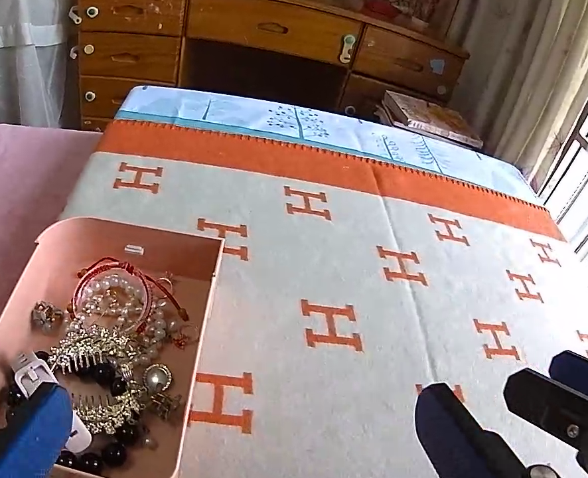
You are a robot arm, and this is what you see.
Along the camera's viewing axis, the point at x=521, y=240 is 19 inches out.
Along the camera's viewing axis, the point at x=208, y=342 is 11 inches out.
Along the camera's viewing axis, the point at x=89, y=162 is 15 inches out.
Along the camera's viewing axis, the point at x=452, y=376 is 12 inches out.
